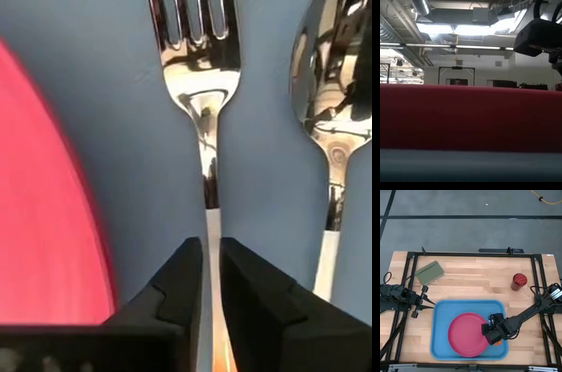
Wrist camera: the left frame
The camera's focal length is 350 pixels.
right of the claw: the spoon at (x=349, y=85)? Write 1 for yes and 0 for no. 1
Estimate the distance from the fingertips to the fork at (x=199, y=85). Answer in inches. 2.0 inches.
